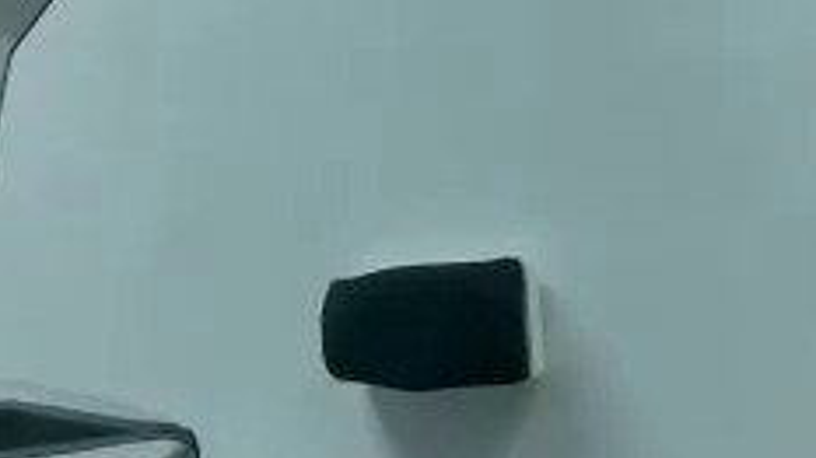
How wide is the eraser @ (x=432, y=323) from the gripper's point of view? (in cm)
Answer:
Maybe 5.3 centimeters.
